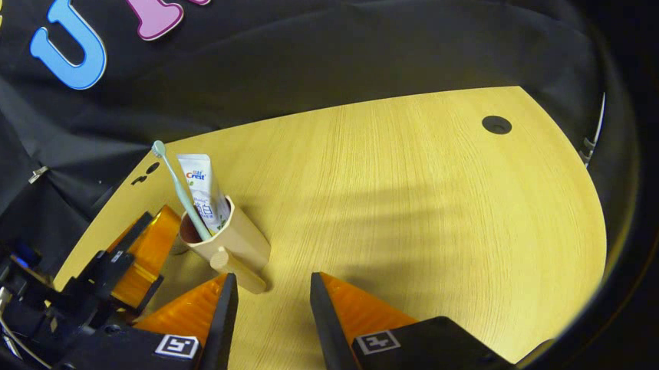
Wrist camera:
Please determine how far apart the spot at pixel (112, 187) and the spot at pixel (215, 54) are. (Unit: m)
approximately 0.829 m
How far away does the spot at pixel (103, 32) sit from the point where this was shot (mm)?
approximately 250 mm
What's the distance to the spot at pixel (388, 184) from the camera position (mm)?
approximately 328 mm
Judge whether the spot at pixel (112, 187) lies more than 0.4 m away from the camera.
yes
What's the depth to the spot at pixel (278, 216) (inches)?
approximately 13.5 in
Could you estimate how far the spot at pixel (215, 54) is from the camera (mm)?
approximately 370 mm
